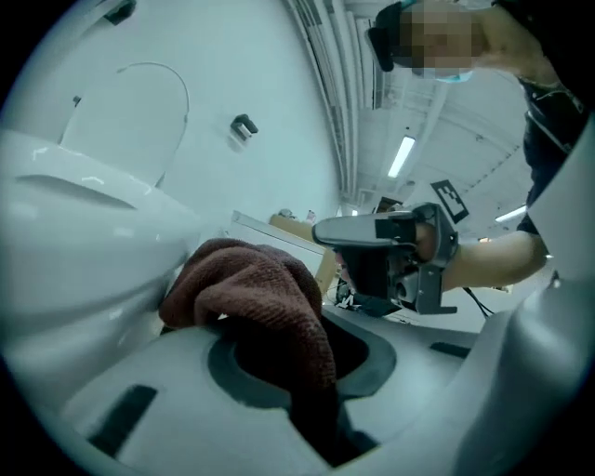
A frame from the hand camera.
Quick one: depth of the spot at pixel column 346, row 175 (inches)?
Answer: 134.2 in
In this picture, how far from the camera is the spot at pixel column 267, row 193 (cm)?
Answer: 139.5 cm
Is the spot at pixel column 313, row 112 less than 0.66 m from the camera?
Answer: no
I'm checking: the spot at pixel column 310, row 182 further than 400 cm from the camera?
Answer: no
